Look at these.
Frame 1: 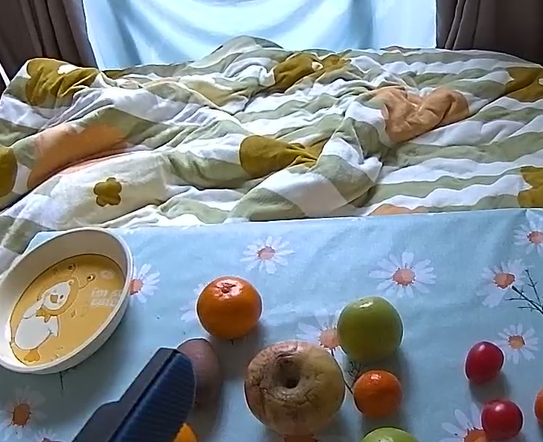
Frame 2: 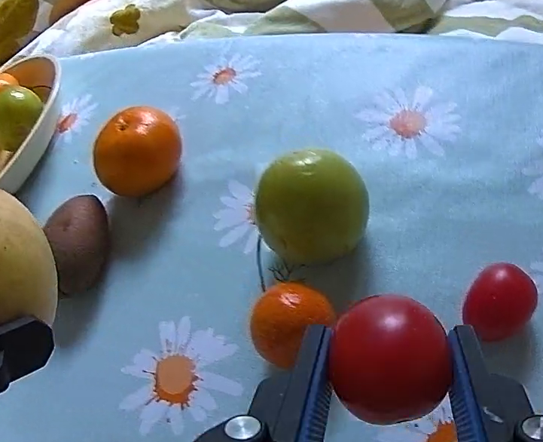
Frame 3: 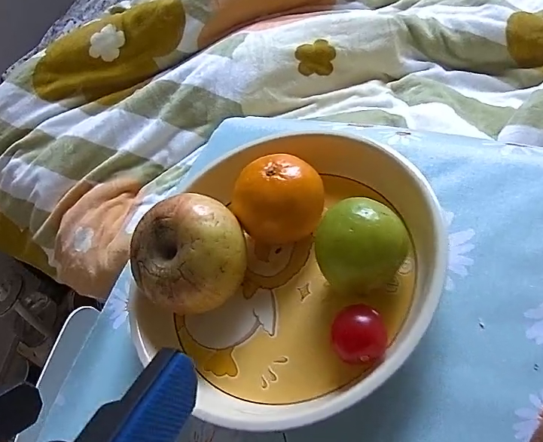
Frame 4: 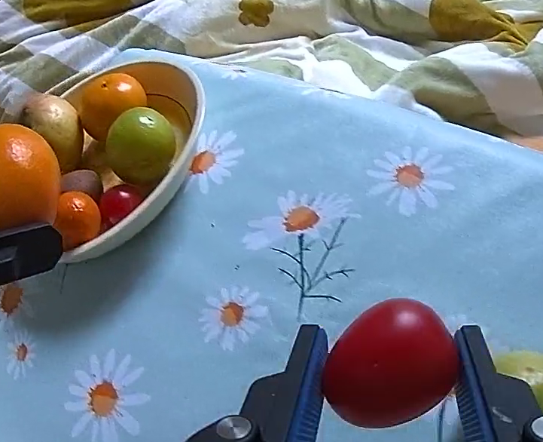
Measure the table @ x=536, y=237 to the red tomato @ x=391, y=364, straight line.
around 194 mm
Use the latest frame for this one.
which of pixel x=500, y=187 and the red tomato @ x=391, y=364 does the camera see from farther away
pixel x=500, y=187
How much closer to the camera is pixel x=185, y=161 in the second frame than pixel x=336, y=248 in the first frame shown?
182 mm
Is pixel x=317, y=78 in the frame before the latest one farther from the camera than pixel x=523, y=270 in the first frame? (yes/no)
yes
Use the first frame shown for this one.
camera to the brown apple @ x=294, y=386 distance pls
around 315 mm
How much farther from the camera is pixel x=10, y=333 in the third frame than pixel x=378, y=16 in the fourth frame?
505 mm
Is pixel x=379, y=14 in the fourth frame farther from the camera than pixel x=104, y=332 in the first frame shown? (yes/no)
yes
